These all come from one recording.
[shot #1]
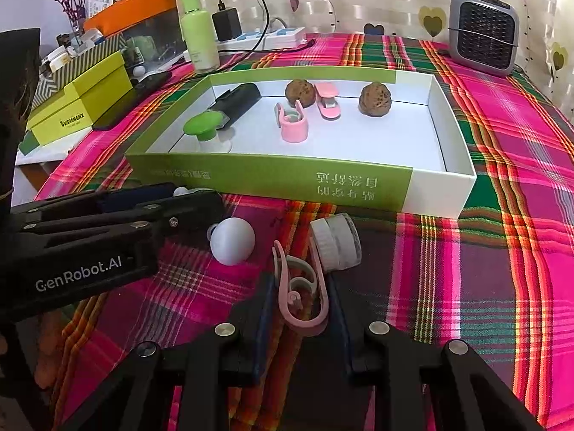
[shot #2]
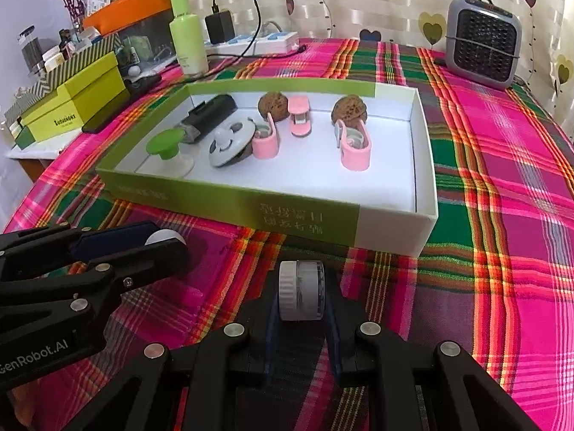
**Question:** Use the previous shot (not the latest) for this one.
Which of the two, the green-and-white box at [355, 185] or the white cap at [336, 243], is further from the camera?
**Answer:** The green-and-white box is farther.

